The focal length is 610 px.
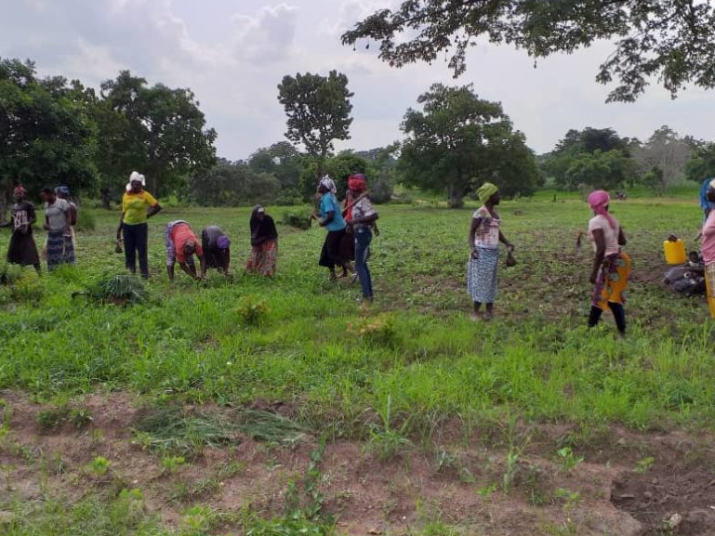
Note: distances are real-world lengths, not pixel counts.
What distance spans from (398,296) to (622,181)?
148 ft

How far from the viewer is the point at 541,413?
4.06 metres

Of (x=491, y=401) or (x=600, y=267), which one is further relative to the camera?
(x=600, y=267)

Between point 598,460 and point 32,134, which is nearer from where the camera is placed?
point 598,460

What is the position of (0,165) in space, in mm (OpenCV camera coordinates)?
(-12487, -3580, 20718)

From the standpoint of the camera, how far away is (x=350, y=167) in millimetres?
40987

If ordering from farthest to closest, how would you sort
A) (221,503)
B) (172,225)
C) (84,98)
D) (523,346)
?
(84,98) → (172,225) → (523,346) → (221,503)

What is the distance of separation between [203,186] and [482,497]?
140 ft

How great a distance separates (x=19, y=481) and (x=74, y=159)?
21.5m

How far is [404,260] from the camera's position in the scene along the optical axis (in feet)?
37.1

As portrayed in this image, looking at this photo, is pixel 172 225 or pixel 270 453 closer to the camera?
pixel 270 453

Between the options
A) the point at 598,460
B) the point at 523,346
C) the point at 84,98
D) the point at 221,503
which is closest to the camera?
the point at 221,503

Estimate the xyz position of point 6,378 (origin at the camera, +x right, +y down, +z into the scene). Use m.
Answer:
(-2.65, 0.83, 4.48)

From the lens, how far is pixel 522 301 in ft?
25.1

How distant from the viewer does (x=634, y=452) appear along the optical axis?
12.0 feet

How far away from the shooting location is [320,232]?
18989mm

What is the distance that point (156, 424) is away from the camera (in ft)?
12.7

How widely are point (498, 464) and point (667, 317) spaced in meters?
4.38

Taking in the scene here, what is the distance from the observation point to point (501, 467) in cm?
341

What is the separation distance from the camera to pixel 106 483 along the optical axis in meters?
3.20

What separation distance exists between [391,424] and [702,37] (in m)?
10.8

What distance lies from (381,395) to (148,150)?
32.0 meters

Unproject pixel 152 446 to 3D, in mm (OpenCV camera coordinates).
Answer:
(-1233, 1070, 3611)
